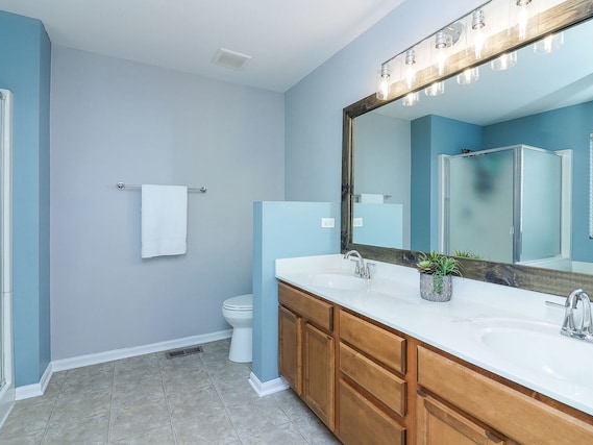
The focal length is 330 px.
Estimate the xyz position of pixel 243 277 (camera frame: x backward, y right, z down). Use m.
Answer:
(-3.21, -0.52, 0.54)

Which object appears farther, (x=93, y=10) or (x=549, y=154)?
(x=93, y=10)

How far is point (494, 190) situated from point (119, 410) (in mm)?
2437

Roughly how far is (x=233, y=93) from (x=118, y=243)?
169 centimetres

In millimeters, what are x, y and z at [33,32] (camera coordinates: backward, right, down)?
(-2178, -1699, -1230)

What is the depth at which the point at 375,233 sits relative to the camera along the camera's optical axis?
2151 millimetres

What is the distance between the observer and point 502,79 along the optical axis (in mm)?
1402

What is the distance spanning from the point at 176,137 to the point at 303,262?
1618 millimetres

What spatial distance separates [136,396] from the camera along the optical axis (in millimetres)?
2158

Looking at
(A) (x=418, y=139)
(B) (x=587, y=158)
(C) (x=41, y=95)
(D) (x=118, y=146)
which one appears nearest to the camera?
(B) (x=587, y=158)

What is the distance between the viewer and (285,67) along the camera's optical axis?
2.77 meters

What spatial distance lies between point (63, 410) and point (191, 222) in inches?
60.8

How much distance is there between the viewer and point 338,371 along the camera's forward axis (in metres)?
1.59

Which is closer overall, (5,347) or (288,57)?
(5,347)

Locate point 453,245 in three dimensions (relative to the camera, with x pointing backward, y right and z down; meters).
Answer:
(-1.62, 0.80, 0.12)

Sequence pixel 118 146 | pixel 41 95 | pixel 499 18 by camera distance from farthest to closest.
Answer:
1. pixel 118 146
2. pixel 41 95
3. pixel 499 18

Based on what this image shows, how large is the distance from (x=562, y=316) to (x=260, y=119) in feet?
9.26

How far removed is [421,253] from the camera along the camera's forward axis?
5.76ft

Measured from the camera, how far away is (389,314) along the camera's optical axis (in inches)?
52.1

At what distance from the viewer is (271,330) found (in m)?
2.22

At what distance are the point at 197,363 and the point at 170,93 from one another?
7.45 ft

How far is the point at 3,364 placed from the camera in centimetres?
207
